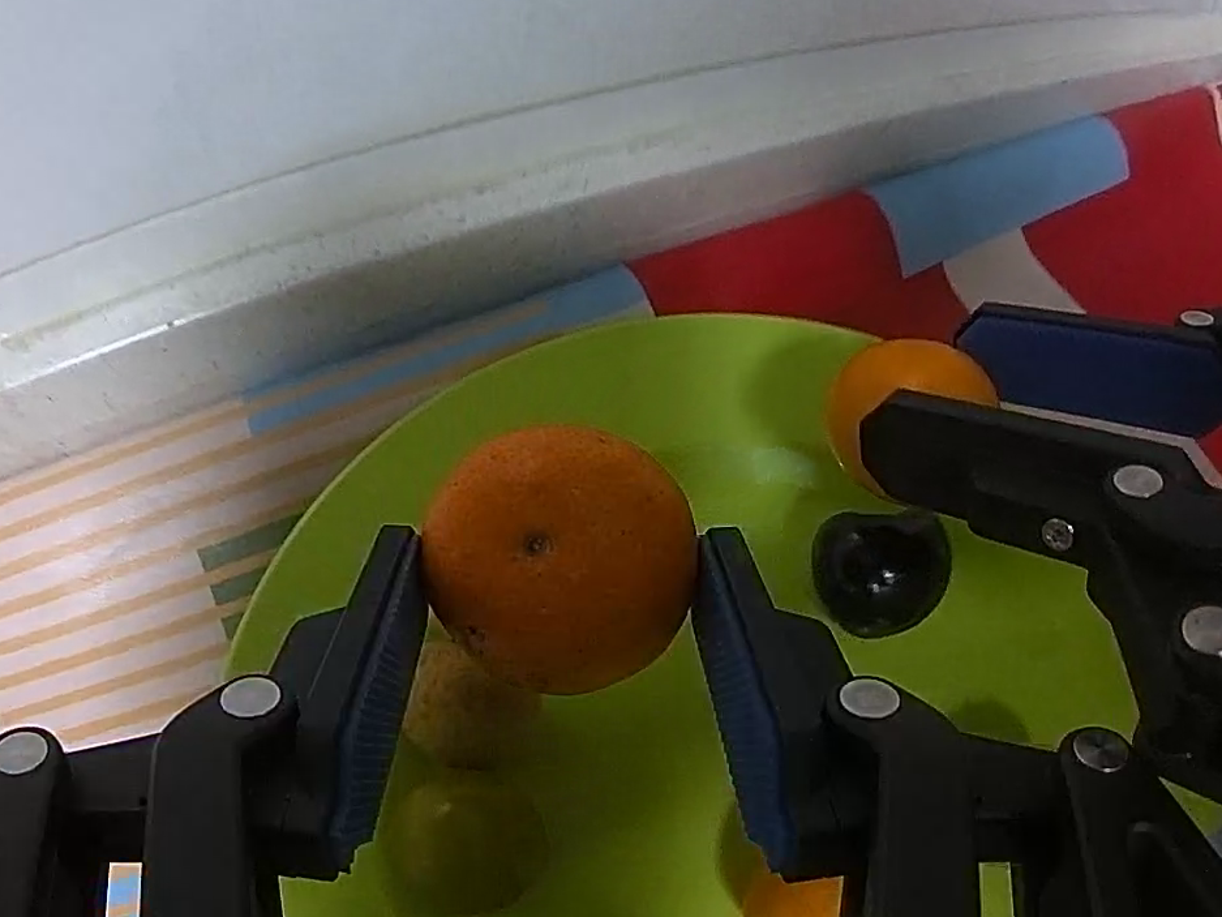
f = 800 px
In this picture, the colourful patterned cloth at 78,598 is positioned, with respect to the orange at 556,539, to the left.
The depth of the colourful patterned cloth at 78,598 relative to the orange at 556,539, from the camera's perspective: farther.
